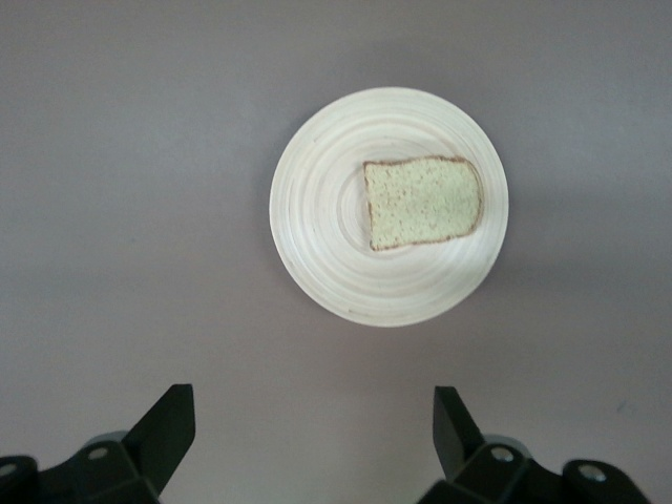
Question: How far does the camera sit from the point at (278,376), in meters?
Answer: 0.62 m

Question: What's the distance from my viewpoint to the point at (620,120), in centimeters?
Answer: 52 cm

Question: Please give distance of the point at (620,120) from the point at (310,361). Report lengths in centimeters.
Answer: 53 cm

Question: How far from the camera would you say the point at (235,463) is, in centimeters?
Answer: 65 cm

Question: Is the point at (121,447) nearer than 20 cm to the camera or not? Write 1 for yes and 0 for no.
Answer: 1

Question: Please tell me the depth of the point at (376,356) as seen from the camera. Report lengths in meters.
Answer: 0.60 m

